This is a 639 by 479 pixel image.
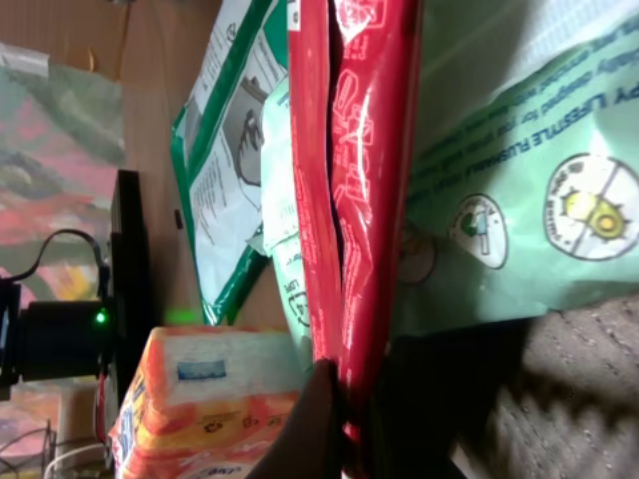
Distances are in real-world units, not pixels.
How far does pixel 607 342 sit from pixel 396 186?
4.1 cm

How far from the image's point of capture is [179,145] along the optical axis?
10.21 inches

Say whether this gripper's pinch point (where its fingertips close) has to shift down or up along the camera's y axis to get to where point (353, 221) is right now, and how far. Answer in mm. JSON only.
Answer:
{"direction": "up", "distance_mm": 37}

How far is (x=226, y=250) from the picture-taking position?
7.12 inches

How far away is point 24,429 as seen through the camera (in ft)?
5.08

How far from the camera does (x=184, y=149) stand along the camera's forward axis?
0.24 meters

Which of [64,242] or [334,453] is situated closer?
[334,453]

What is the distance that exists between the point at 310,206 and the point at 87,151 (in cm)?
93.1

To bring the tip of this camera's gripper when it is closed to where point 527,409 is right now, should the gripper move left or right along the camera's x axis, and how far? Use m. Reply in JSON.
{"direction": "right", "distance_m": 0.031}

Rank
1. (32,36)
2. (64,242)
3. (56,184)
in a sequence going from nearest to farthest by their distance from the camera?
(32,36) < (56,184) < (64,242)

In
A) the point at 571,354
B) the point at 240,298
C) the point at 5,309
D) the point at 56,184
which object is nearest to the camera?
the point at 571,354

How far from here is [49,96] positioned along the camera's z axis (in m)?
0.78

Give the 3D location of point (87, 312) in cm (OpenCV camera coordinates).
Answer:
(-19.1, 6.0, 36.8)

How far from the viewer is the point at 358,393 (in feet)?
0.25

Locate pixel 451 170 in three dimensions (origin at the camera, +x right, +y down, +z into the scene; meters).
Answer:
(0.022, -0.011, 0.071)

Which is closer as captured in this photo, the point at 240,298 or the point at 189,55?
the point at 240,298

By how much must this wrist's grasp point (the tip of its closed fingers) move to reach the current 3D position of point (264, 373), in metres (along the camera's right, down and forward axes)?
(-0.020, 0.001, 0.021)

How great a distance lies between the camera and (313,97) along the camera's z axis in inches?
3.10

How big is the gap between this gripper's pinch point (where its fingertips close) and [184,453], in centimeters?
5.2

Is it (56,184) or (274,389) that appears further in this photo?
(56,184)

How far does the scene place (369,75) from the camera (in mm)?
64

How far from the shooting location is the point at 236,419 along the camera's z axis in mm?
112

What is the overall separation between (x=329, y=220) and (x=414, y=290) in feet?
0.07

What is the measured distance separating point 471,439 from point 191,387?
0.07 metres

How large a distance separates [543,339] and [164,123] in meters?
0.38

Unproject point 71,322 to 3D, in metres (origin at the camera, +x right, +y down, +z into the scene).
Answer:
(-0.199, 0.067, 0.359)

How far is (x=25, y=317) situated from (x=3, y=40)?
56.5 cm
